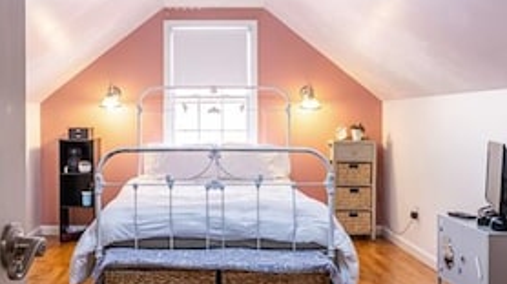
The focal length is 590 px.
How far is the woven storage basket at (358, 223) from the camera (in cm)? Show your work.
Opposite edges: (337, 219), (374, 219)
Actual size ≈ 34.5 cm
Size in pixels = 374 − 337 = 37 px
Distance from the camera = focal length × actual size ÷ size in pixels = 590 × 34.5 ÷ 37 = 550.1 cm
